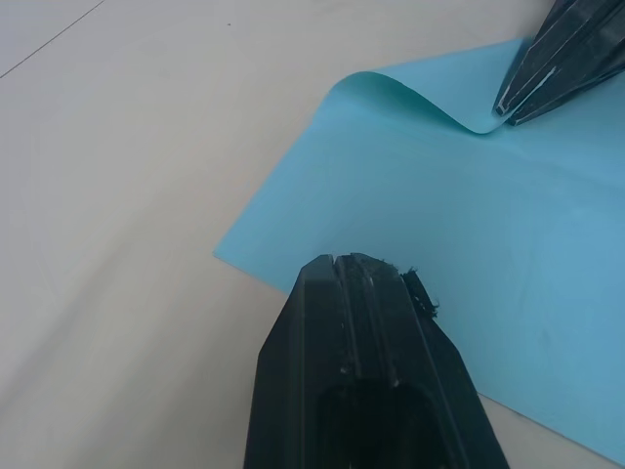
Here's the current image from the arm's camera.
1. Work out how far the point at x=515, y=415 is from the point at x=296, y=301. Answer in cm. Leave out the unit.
5.8
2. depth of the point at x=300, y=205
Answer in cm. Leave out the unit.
12.0
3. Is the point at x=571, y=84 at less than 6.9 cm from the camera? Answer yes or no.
No
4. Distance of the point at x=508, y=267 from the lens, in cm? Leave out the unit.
10.1
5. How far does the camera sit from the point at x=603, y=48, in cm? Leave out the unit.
11.0
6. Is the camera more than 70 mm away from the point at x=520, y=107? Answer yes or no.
Yes
